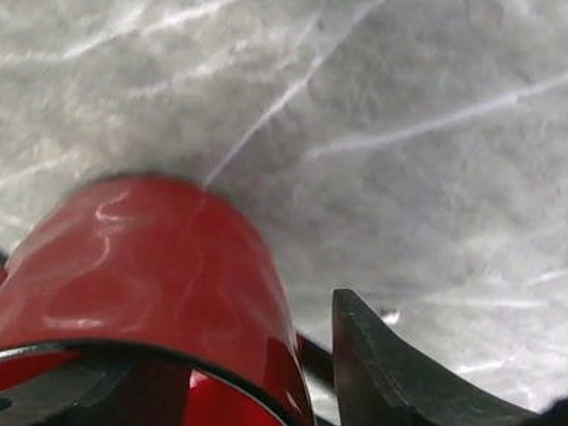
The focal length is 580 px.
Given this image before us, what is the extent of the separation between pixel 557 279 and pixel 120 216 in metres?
0.146

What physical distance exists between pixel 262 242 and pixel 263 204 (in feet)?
0.040

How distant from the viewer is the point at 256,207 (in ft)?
0.585

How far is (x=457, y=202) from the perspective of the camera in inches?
6.83

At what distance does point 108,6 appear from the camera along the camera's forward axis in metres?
0.136

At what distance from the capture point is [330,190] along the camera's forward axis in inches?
6.78

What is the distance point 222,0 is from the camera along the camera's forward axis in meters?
0.134

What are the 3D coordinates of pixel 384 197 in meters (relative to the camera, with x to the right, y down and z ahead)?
(0.030, -0.005, 0.174)

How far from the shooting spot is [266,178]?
17.0cm

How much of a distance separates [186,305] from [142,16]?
0.070 m

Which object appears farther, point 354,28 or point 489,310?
point 489,310

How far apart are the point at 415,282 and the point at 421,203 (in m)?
0.037

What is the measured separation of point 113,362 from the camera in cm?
9.5

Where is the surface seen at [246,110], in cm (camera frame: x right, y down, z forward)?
(-1.0, -2.7, 15.4)

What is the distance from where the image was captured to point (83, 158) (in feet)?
0.550

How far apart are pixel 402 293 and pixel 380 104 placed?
80mm

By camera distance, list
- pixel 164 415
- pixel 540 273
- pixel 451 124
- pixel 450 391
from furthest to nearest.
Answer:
pixel 540 273 → pixel 451 124 → pixel 164 415 → pixel 450 391

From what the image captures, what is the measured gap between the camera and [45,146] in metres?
0.165

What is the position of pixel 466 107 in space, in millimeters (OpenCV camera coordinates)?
(48, -28, 151)

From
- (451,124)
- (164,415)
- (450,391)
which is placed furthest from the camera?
(451,124)

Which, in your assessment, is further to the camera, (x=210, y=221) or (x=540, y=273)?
(x=540, y=273)

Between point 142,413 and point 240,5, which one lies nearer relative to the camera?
point 142,413

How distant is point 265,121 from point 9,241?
10.1 cm
